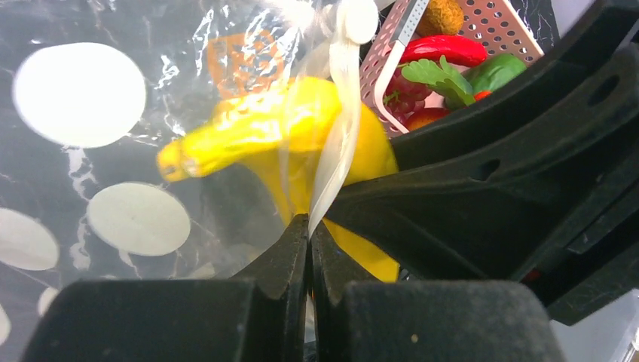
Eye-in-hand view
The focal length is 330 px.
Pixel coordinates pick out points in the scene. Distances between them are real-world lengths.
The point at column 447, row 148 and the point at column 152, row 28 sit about 10 inches from each other.
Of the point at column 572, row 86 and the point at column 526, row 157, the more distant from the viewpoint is the point at column 572, row 86.
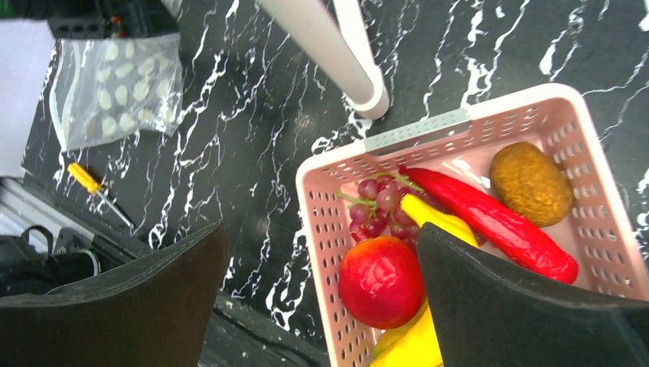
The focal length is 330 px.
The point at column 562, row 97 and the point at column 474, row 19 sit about 6 inches from each other.
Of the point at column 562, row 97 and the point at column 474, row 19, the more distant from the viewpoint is the point at column 474, row 19.
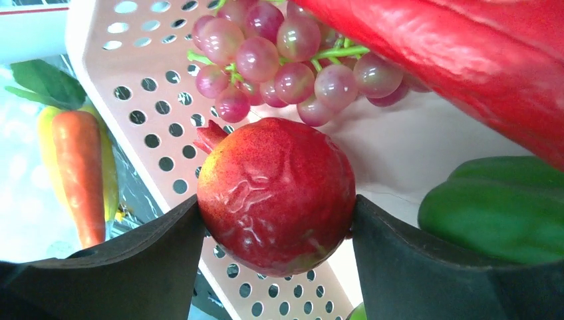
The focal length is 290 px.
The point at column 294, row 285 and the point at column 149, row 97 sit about 6 inches from each other.
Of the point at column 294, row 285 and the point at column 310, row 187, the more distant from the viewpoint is the point at column 294, row 285.
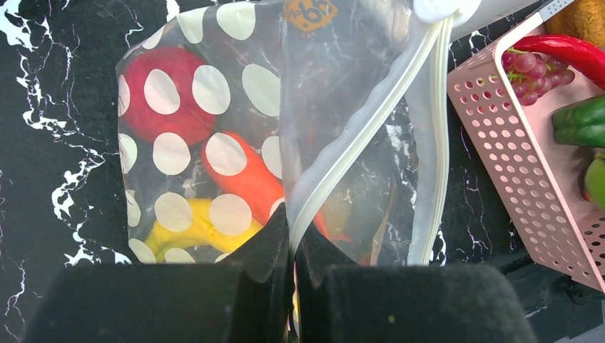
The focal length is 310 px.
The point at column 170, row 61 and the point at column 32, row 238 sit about 8 inches from each other.
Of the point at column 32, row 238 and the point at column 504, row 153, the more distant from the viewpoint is the point at column 504, row 153.
